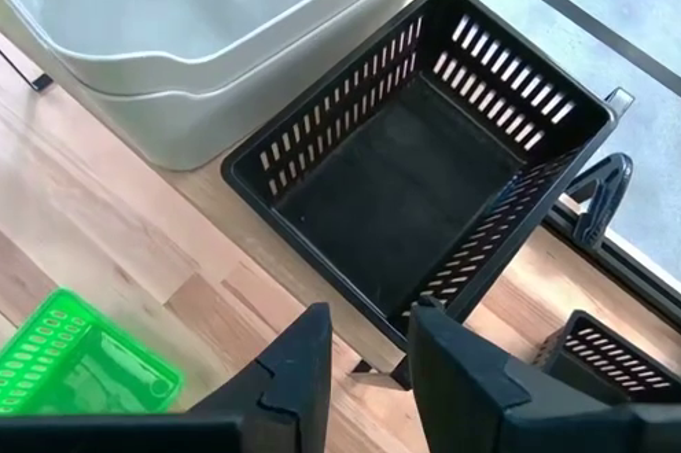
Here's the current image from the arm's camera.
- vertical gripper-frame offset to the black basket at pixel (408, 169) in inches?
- 0.3 inches up
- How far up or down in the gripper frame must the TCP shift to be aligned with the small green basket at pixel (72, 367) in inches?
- 6.1 inches down
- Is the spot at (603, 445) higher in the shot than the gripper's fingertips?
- no
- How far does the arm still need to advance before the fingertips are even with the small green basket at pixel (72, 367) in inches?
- 7.7 inches
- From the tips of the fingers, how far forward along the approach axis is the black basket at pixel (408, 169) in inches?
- 5.9 inches
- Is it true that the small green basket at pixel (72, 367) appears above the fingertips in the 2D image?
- no
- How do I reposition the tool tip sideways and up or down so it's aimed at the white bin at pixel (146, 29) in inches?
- 4.7 inches to the left / 3.3 inches up
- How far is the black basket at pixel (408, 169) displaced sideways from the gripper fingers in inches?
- 1.3 inches to the right
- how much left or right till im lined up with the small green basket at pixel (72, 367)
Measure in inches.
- 8.3 inches to the left
